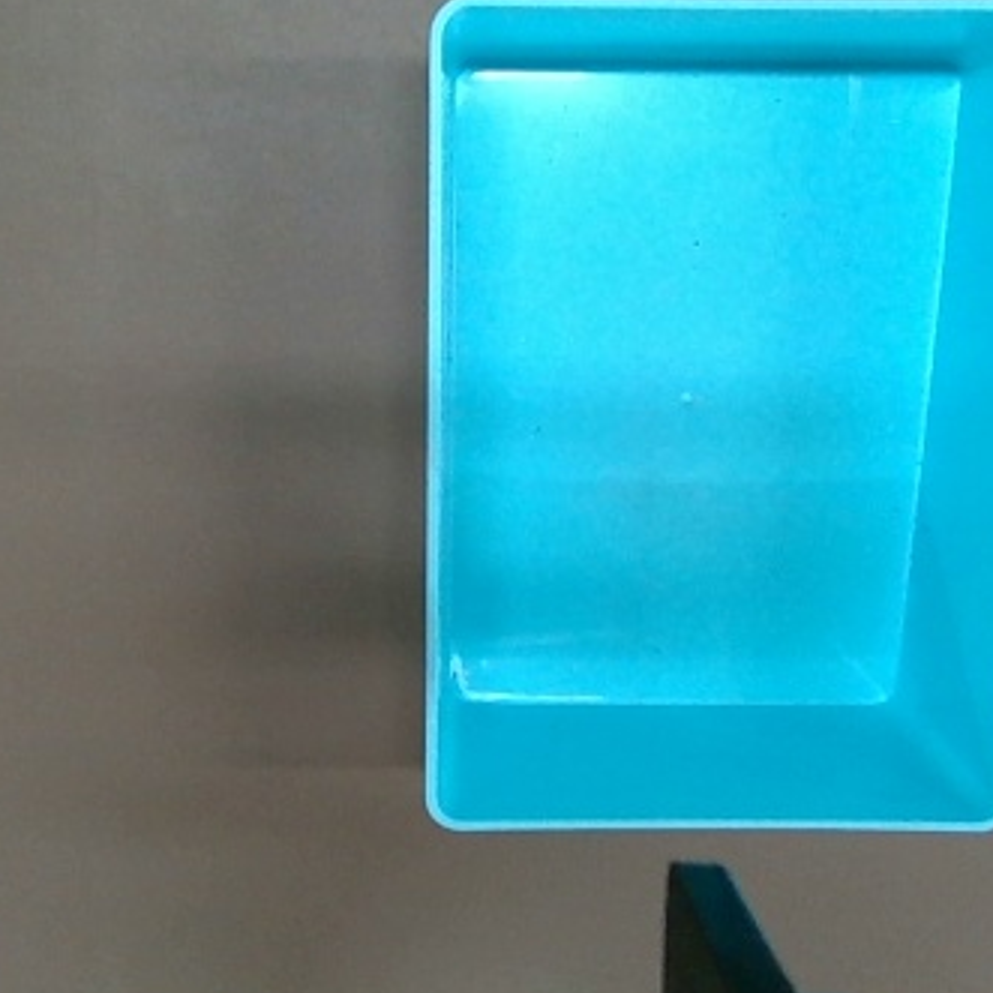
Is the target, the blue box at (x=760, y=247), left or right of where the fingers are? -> Right
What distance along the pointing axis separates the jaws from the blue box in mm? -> Around 364 millimeters
